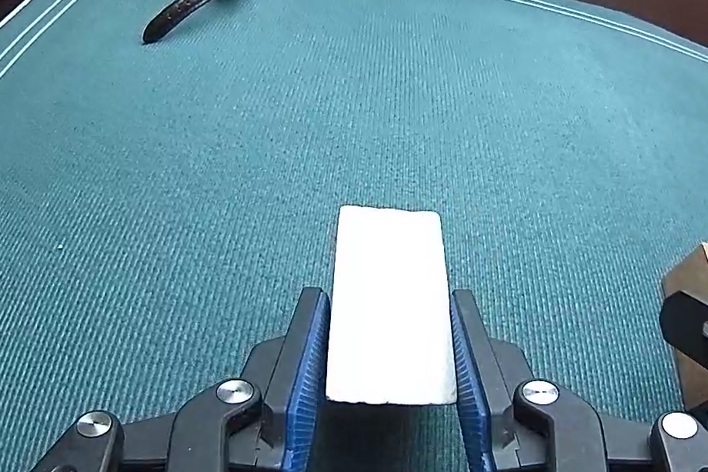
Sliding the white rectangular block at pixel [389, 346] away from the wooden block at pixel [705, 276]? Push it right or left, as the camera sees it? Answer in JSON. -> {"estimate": "left"}
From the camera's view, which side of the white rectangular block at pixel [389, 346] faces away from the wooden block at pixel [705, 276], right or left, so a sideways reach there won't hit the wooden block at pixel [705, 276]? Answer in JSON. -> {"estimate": "left"}
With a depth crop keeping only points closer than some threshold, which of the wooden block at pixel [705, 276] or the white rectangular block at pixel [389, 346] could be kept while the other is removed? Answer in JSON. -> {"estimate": "the white rectangular block"}
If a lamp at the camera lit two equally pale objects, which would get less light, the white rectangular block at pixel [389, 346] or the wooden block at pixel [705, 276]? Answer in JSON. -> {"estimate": "the wooden block"}
